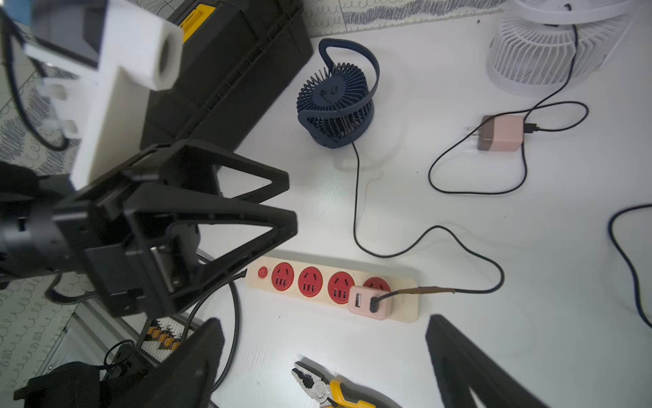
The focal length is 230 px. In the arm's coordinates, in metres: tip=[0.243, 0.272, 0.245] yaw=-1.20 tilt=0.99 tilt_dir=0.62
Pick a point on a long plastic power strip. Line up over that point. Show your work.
Long plastic power strip: pixel (313, 282)
Where the gripper would land: (388, 329)
Offset right in the image ≈ -0.091 m
Offset up in the image ≈ 0.053 m
Image right, in the arm's axes = (cos(yaw), sin(yaw)) = (cos(-1.20), sin(-1.20)) = (0.362, -0.932)
Image up, in the arm's axes = (-sin(yaw), cos(yaw)) = (0.932, 0.362)
Move = offset right × image right + offset up × image up = -0.091 × (0.362, -0.932) + 0.053 × (0.932, 0.362) = (0.016, 0.104) m
Goal = tip + move = (0.243, 0.272) + (0.016, 0.104) = (0.259, 0.376) m
Length of the move = √(0.016² + 0.104²) = 0.105 m
Already lined up (within 0.02 m)? 0.105 ≥ 0.02, so no
